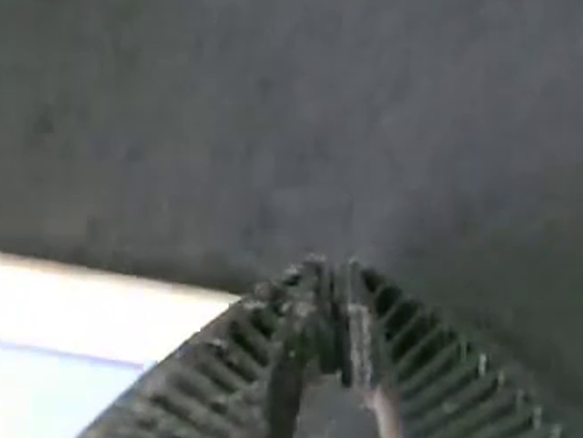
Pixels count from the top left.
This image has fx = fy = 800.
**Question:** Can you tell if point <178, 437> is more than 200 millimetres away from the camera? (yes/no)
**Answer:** no

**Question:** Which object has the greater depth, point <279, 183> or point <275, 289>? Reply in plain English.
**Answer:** I think point <279, 183>.

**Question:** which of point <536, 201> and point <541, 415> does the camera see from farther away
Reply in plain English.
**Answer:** Point <536, 201> is the farther one.

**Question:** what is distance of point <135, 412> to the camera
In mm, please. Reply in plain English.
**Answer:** Its depth is about 100 millimetres.

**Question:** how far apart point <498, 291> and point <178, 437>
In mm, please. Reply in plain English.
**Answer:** About 71 millimetres apart.

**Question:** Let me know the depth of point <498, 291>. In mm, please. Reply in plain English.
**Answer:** Looks like 145 millimetres.

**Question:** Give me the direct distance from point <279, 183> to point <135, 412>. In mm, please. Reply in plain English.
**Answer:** I'd say 58 millimetres.

